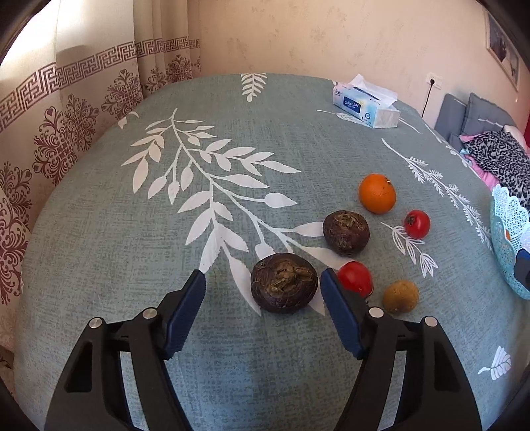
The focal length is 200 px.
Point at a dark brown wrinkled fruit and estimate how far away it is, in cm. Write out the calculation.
Pixel: (283, 282)
Edge pixels: (284, 252), (284, 314)
Size in pixels = 314 − 252 = 62 px
True size ≈ 3.8 cm
Distance = focal length × true size ÷ size in pixels = 200 × 3.8 ÷ 62 = 12.3 cm
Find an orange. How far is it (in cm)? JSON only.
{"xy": [378, 193], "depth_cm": 16.4}
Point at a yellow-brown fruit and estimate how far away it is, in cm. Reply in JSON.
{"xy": [400, 295], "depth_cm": 10.9}
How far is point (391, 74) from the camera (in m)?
0.836
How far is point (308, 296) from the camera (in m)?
0.115
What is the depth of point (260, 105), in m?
0.328
